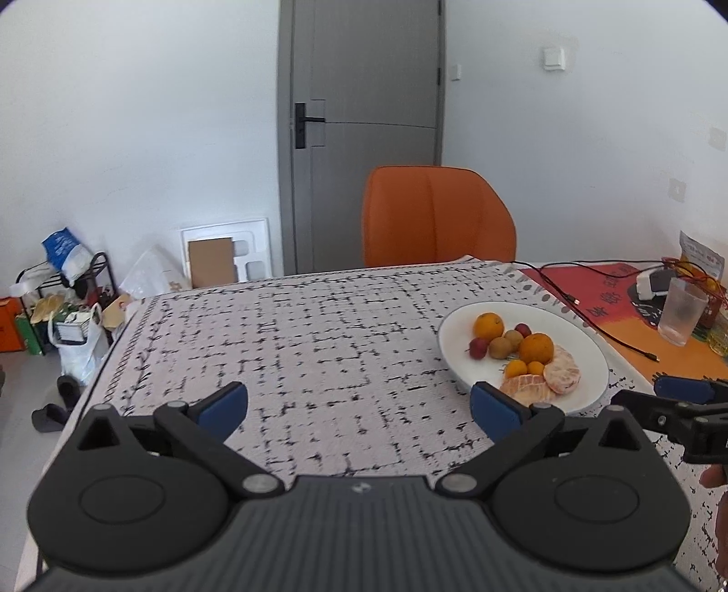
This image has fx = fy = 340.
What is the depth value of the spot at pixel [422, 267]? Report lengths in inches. Approx. 24.2 inches
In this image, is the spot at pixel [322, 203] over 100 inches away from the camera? No
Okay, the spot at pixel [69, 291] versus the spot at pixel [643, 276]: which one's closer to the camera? The spot at pixel [643, 276]
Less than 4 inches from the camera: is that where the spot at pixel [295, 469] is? No
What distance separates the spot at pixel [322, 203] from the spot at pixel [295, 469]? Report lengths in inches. Approx. 62.8 inches
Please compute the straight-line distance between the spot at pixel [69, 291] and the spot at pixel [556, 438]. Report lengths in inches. Approx. 80.1 inches
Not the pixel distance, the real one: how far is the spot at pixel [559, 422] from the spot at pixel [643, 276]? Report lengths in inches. Approx. 28.1 inches
